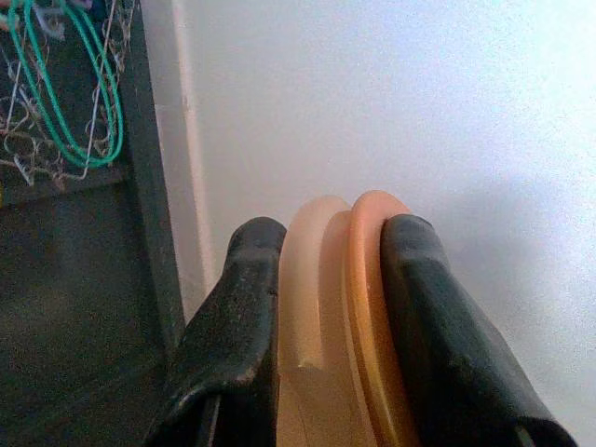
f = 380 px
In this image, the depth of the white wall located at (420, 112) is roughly 36.7 cm.
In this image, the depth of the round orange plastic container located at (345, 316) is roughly 7.1 cm.
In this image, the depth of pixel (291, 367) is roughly 6.8 cm.
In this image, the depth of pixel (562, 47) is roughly 28.1 cm.
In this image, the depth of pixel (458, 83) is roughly 33.6 cm.
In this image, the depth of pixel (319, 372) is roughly 6.7 cm.
